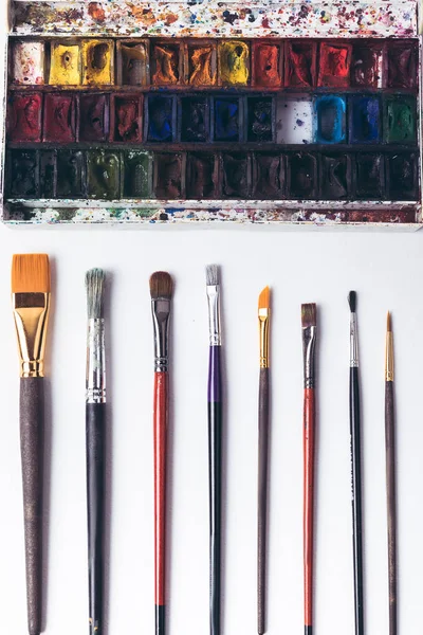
With the gripper opened to 30mm, will the silver ferrule at (95, 361) fit between the fingers?
yes
What's the depth of the red brush handle at (308, 503) in this frame? Report lengths in millimetres.
632mm
From the image, estimate how long the silver ferrule at (95, 361) really is. Report lengths in millimetres.
52mm
If you measured the black brush handle at (96, 511) with a tape, what would you get along its longest side? Report lengths in millimetres.
139mm
need width of the brush bristle at (95, 292)
Report lengths in millimetres.
11mm
